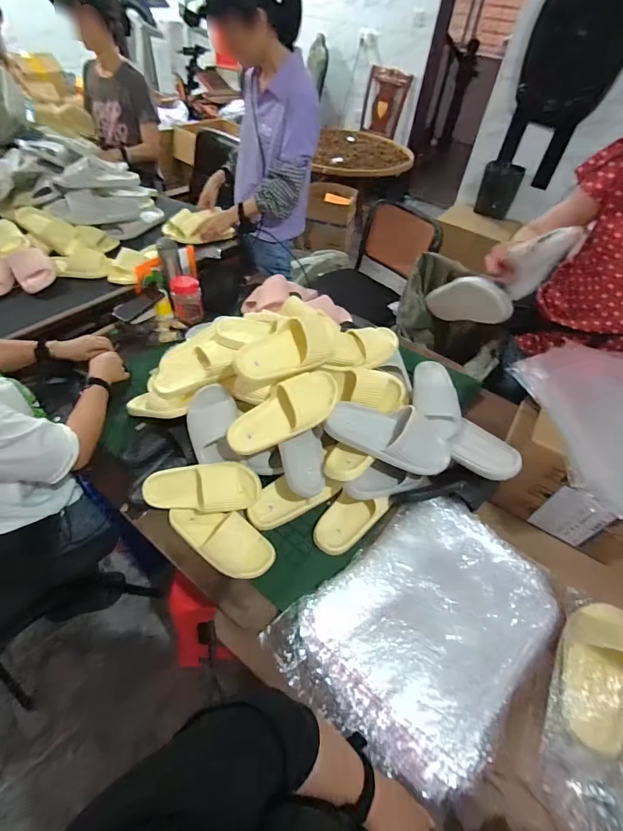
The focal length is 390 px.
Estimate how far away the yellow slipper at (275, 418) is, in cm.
78.2
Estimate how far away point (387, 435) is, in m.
0.80
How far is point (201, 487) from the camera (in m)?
0.80
